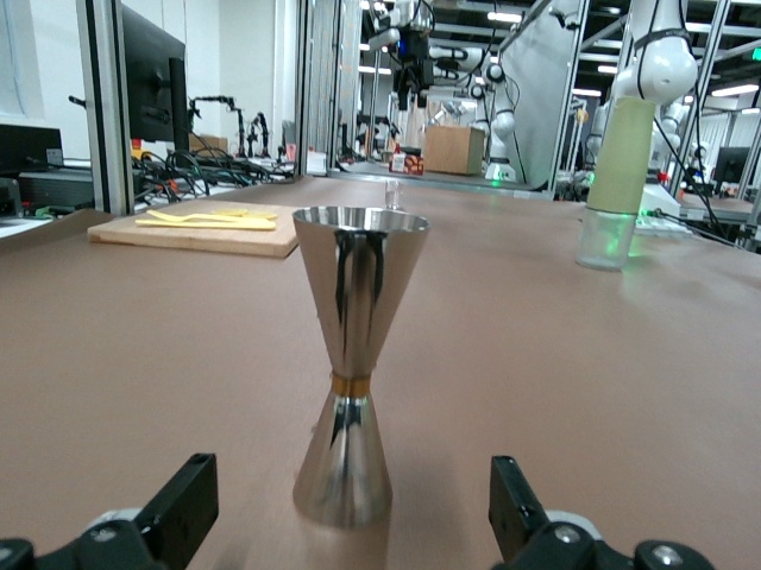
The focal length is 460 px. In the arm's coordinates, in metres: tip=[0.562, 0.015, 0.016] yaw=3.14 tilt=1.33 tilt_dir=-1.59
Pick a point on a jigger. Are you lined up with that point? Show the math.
Jigger: at (356, 355)
Where the gripper would land, going straight down: (355, 463)
Gap right in the picture ≈ -0.002 m
Gap up in the picture ≈ 0.013 m
Picture right, in the arm's axes = (cos(yaw), sin(yaw)) = (cos(3.14), sin(3.14)) = (-1.000, 0.002)
Picture up, in the arm's axes = (-sin(yaw), cos(yaw)) = (-0.002, -1.000)
Move = gap right · picture right + gap up · picture up = -0.002 · (-1.000, 0.002) + 0.013 · (-0.002, -1.000) = (0.002, -0.013) m
Target = tip + move = (0.562, 0.015) + (0.002, -0.013) = (0.564, 0.002) m
Length of the move = √(0.002² + (-0.013)²) = 0.013 m
Lined up (within 0.02 m)? 0.013 < 0.02, so yes
